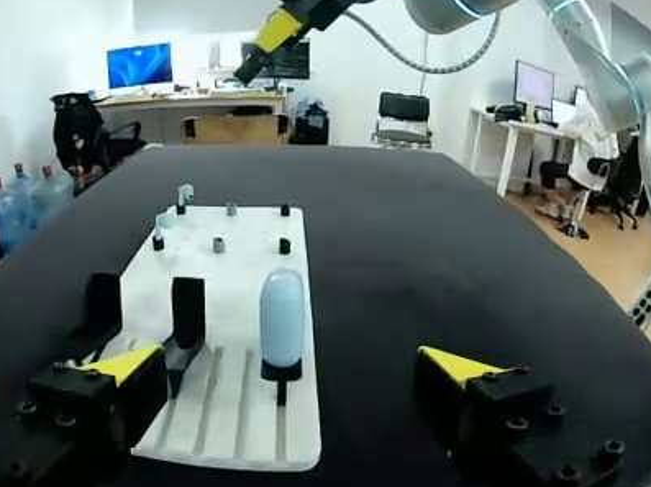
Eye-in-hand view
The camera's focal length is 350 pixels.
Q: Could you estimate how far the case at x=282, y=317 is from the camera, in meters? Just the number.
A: 0.165
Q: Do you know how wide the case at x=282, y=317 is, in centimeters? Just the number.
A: 2.2
